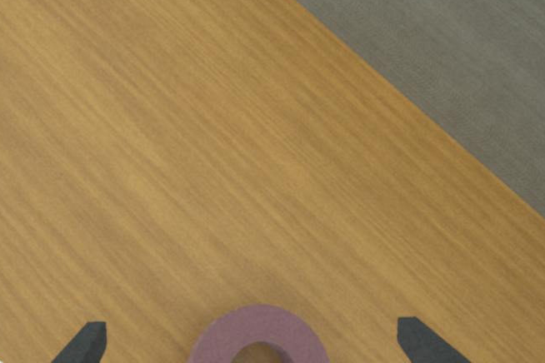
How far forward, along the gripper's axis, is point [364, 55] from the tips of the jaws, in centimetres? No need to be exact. 32 cm ahead.
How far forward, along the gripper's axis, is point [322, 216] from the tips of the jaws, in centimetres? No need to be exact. 8 cm ahead.
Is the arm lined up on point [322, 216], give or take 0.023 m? No
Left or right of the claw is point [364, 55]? Right for point [364, 55].
